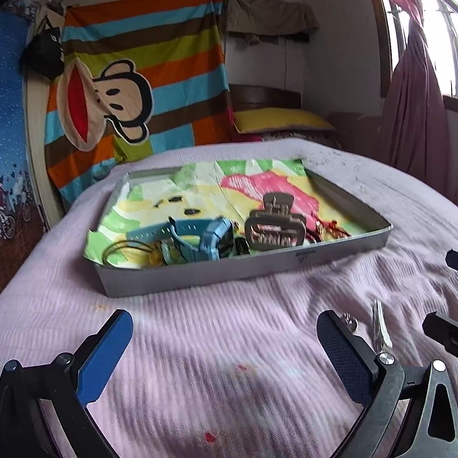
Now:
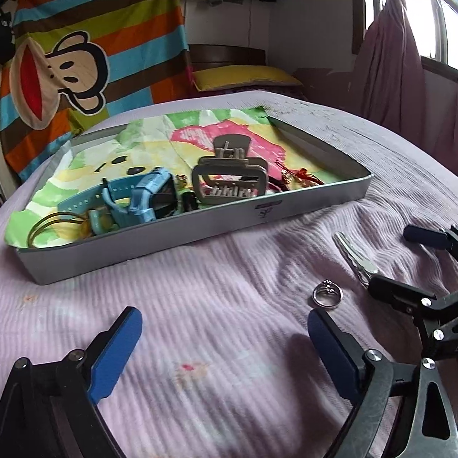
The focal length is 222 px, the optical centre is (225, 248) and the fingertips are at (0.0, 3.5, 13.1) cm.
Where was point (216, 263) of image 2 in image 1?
[261, 296]
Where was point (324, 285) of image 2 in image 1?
[344, 317]
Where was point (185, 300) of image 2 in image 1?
[238, 321]
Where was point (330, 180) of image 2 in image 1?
[355, 231]
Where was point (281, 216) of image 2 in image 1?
[314, 262]
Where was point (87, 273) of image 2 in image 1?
[155, 293]
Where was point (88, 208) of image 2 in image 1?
[155, 239]
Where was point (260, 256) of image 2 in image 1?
[296, 293]
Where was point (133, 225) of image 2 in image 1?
[202, 261]
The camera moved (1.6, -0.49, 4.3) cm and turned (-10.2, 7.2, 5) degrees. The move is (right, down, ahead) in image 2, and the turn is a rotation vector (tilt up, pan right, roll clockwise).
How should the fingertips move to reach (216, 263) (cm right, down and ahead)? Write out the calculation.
Same point in image 1: (261, 296)
Lens distortion: small
With the camera's turn undone = (261, 296) rotated by (10.2, -7.2, -5) degrees = (235, 253)
Parallax in x = 235 - 216 = 19 px
Pixels from centre = 235 - 225 = 10 px
Depth = (focal length * move right - pixels from centre * move ahead) / parallax = (222 * 1.6 - 10 * 4.3) / 19 = (355.2 - 43) / 19 = 312.2 / 19 = 16.4 cm
Right of the camera = (x - centre x) * depth / focal length = (216 - 225) * 16.4 / 222 = -0.7 cm
Down from the camera = (y - centre y) * depth / focal length = (263 - 248) * 16.4 / 222 = 1.1 cm
Offset = (right, down, depth) - fingertips = (-0.7, 1.1, 16.4) - (0.0, 3.5, 13.1) = (-0.7, -2.4, 3.3) cm
If I closed now, would that point be between the fingertips? no
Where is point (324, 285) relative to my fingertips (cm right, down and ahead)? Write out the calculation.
Same point in image 1: (344, 317)
Lens distortion: too large to triangulate
Depth by eye: about 14.1 cm
Right of the camera: about 6.9 cm
Down from the camera: about 2.5 cm
Offset = (right, down, depth) - fingertips = (6.9, 2.5, 14.1) - (0.0, 3.5, 13.1) = (6.9, -1.0, 1.0) cm
If I closed now, would that point be between the fingertips? no
